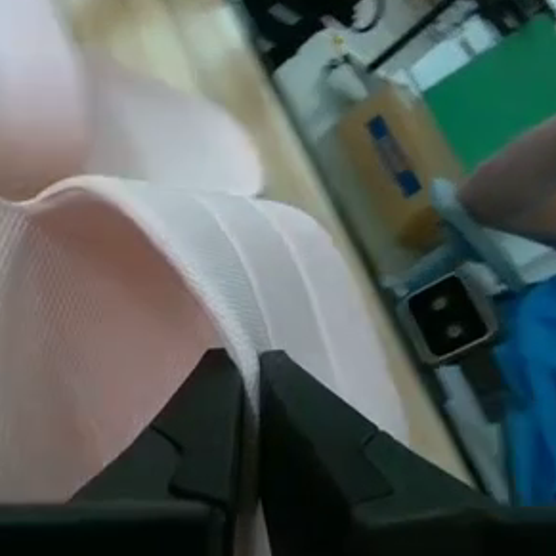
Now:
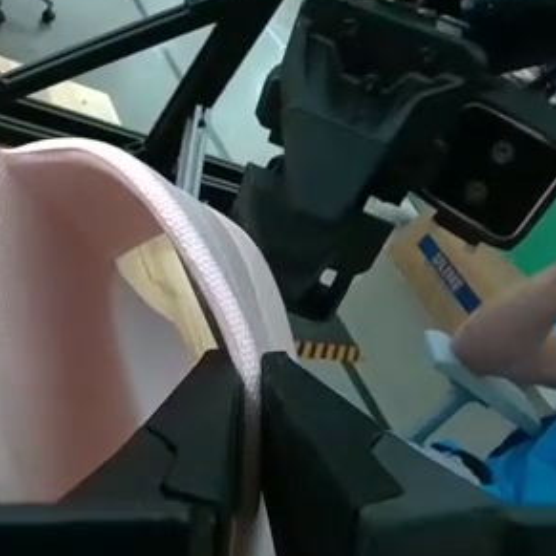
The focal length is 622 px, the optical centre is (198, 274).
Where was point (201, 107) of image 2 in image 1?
out of view
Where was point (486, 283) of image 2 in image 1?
[428, 166]
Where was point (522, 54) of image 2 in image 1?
moved
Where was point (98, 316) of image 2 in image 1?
moved
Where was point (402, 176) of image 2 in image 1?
moved
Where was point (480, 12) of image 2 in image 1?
moved
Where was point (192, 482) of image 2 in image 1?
on the gripper
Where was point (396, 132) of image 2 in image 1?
moved
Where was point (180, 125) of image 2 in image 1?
out of view
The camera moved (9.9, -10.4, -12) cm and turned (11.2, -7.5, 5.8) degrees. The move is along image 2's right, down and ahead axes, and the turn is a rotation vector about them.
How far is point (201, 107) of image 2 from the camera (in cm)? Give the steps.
Match in image 1: out of view, so can't triangulate
Depth by eye ≈ 67.0 cm
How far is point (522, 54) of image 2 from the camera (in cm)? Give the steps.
Match in image 1: it moved, so can't triangulate
Depth by eye ≈ 21.4 cm
